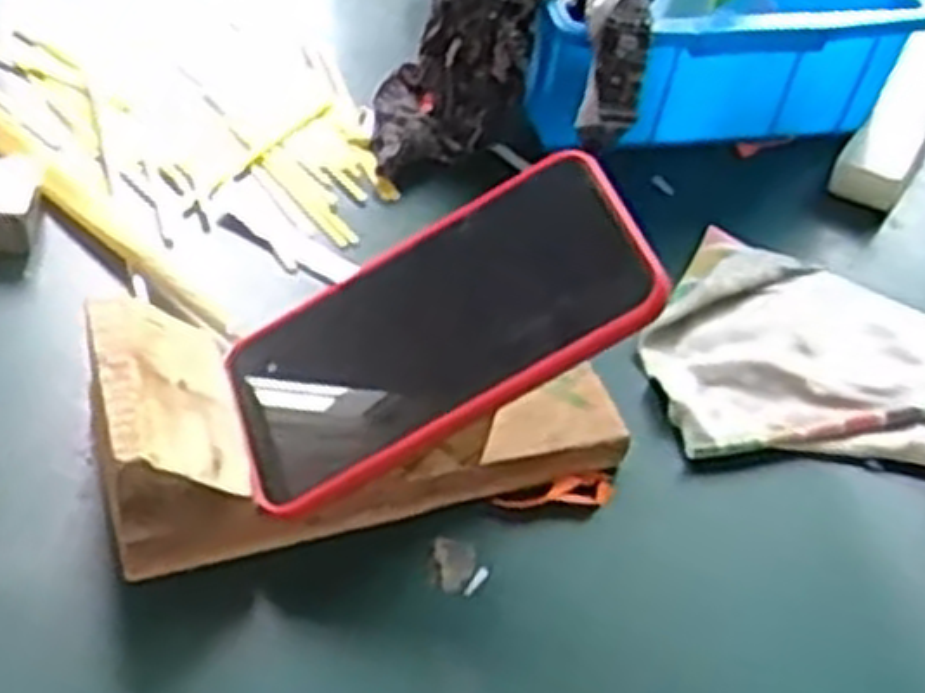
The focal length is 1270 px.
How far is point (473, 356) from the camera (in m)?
0.463
